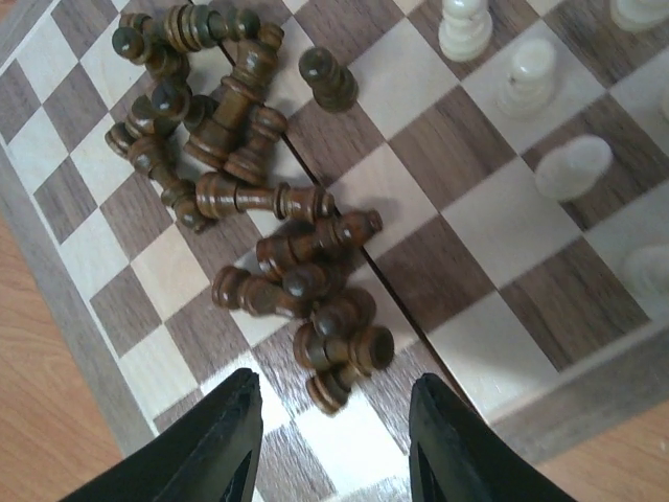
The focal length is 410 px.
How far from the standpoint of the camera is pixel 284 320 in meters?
0.154

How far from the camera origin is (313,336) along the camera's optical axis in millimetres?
134

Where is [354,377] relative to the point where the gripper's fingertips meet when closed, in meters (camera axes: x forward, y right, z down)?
(0.040, 0.005, 0.010)

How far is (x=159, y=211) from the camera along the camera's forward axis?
0.565ft

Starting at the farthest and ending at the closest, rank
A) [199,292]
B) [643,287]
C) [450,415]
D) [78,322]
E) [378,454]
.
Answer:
[78,322], [199,292], [378,454], [643,287], [450,415]

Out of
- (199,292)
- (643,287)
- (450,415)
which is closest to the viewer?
(450,415)

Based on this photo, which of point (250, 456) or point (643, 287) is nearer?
point (250, 456)

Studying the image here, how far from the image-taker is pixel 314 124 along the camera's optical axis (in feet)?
0.489

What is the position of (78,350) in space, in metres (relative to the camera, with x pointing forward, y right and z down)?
(0.188, -0.118, 0.047)

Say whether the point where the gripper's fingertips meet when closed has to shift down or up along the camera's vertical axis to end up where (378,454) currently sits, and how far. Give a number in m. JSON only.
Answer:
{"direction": "down", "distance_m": 0.039}

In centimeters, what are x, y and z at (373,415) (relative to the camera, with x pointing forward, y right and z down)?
(14.3, 1.4, 5.8)

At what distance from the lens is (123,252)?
0.586 ft

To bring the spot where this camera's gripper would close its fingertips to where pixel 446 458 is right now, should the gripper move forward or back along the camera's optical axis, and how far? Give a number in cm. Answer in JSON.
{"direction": "back", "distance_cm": 3.0}

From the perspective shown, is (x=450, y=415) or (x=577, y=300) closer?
(x=450, y=415)

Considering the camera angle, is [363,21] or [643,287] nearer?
[643,287]

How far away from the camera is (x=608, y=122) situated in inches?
4.72

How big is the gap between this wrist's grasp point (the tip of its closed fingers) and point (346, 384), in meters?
0.042

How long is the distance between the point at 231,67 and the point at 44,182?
11.1 cm

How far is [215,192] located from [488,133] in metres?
0.094

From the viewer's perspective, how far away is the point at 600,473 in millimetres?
143

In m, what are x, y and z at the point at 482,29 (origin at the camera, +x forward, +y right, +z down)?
(0.121, 0.044, -0.065)

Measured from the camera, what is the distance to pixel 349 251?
0.472 feet

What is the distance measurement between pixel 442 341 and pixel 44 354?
0.728ft

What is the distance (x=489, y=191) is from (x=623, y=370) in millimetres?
65

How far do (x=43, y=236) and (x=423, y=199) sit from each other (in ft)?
0.590

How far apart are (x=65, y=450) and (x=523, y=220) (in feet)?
0.848

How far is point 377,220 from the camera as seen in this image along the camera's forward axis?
0.135m
